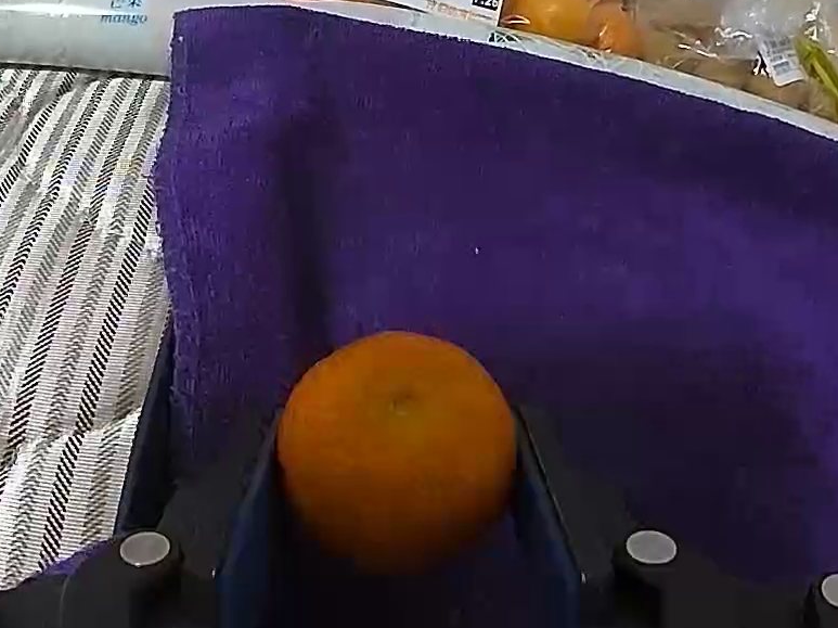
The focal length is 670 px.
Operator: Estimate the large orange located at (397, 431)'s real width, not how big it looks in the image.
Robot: Around 0.038 m.
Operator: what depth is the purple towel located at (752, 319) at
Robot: Around 0.188 m.
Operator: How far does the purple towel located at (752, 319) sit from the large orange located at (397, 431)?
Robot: Around 0.145 m.
